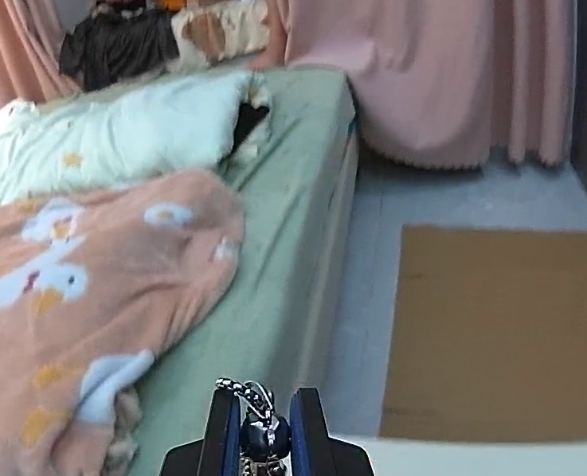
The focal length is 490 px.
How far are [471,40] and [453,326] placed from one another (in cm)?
85.0

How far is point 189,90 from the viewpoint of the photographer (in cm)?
103.9

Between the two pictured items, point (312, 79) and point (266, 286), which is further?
point (312, 79)

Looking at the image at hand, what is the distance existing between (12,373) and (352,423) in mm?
686

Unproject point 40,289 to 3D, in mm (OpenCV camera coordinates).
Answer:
(-329, 63, 576)

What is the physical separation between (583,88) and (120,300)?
1.577 m

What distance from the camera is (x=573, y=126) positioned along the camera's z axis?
155.0 cm

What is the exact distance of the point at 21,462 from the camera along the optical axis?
386 millimetres

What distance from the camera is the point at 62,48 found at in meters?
1.746

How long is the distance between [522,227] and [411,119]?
0.481 meters

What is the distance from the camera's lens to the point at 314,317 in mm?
854

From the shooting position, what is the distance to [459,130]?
1490 mm

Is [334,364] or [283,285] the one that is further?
[334,364]

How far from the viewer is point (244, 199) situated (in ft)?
2.836

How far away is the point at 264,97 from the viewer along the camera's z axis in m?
1.092

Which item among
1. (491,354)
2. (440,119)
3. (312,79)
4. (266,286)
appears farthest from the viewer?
(440,119)

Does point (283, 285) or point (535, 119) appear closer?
point (283, 285)

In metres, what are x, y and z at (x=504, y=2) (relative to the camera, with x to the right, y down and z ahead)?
(0.656, -0.734, 1.292)

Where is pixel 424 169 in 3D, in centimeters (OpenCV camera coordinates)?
(47.8, -25.4, 173.4)

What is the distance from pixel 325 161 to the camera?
3.297ft

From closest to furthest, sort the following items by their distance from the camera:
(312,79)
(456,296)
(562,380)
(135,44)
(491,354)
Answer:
(562,380)
(491,354)
(456,296)
(312,79)
(135,44)

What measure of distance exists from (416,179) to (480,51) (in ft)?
1.696

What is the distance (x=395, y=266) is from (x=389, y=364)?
0.343 meters
